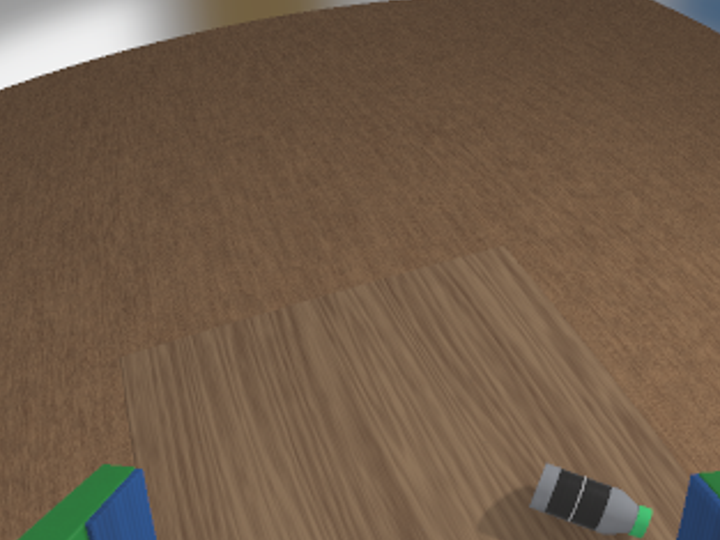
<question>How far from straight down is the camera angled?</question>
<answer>49°</answer>
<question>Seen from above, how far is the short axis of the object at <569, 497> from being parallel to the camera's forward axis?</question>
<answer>29°</answer>
